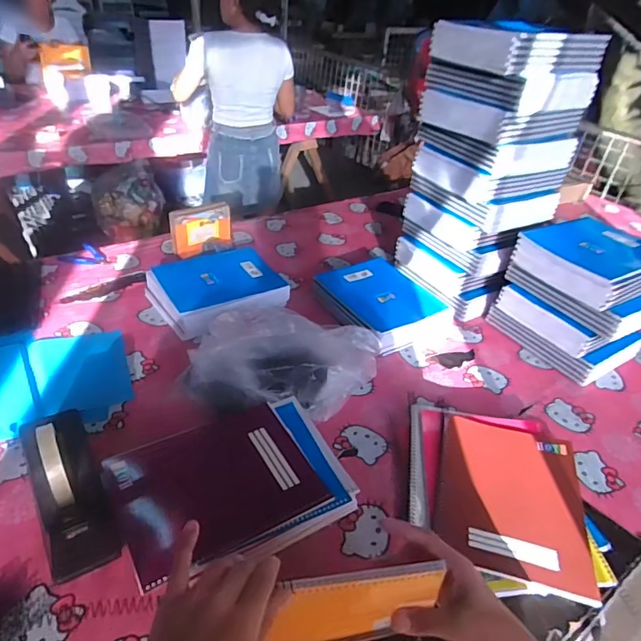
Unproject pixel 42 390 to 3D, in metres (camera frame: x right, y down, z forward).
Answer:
(-0.490, 0.124, 0.855)

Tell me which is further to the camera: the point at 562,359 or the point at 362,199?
the point at 362,199

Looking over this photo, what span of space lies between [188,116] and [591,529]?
92.60 inches

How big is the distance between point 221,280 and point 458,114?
607mm

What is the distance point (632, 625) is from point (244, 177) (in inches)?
88.75

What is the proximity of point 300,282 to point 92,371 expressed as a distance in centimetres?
54.3

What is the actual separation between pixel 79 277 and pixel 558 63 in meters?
1.120

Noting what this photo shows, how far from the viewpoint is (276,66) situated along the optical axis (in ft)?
6.907

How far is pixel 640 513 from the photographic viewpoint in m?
0.775

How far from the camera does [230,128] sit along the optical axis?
2.206 m

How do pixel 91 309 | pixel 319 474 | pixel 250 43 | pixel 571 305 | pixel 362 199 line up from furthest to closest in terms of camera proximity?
pixel 250 43
pixel 362 199
pixel 91 309
pixel 571 305
pixel 319 474

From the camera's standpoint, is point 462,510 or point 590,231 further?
point 590,231

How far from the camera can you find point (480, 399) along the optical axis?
94.8 centimetres

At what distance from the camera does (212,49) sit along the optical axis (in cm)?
200.4

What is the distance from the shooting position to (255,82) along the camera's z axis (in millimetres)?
2092

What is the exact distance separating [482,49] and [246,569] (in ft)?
2.993

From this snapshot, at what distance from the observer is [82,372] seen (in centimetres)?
89.9

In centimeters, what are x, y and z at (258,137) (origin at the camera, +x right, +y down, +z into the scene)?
(-28.7, -84.4, 222.6)

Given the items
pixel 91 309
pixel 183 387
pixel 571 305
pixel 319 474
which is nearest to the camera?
pixel 319 474

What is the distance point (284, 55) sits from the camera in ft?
6.935

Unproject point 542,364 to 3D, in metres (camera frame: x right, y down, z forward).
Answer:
(0.488, 0.098, 1.064)

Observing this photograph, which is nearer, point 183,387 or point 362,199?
point 183,387

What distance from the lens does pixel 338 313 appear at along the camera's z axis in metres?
1.093
